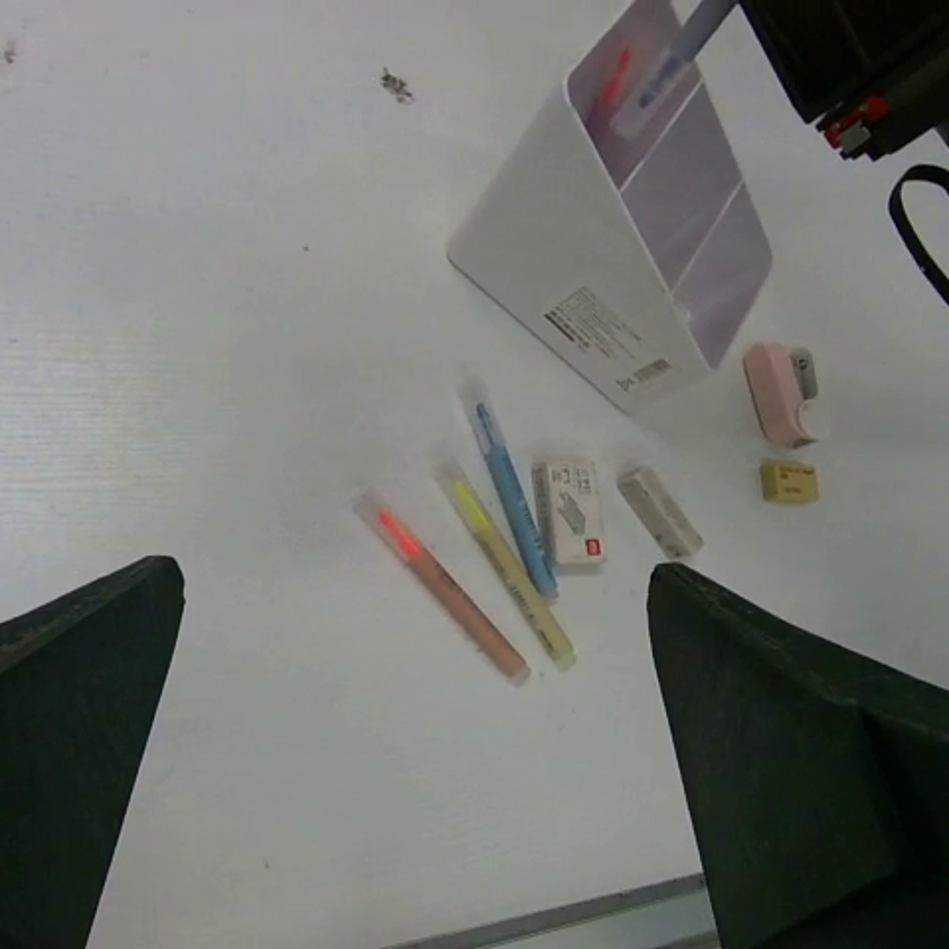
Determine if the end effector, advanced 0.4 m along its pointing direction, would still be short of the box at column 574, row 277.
no
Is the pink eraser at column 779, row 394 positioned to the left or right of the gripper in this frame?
right
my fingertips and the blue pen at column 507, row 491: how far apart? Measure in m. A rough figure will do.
about 0.24 m
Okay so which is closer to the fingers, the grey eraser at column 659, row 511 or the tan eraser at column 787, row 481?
the grey eraser
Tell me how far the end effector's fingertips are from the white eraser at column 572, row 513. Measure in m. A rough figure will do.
about 0.25 m
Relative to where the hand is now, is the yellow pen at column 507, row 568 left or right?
right
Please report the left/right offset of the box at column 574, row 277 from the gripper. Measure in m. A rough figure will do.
right 0.07 m
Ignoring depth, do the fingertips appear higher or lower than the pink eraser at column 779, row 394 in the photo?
lower
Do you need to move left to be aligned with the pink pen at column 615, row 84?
no
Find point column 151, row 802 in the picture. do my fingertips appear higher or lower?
higher
